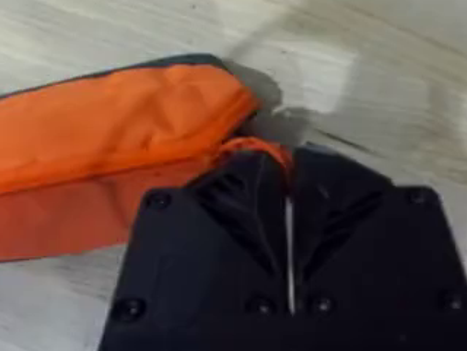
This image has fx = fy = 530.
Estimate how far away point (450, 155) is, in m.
0.284
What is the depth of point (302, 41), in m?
0.286
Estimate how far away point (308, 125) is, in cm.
28.9
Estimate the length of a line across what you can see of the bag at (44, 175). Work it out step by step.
Actual size: about 7.7 cm
Opposite edges: (25, 91), (63, 253)
Apparent size = sqrt((63 - 25)^2 + (253 - 91)^2) = 166 px
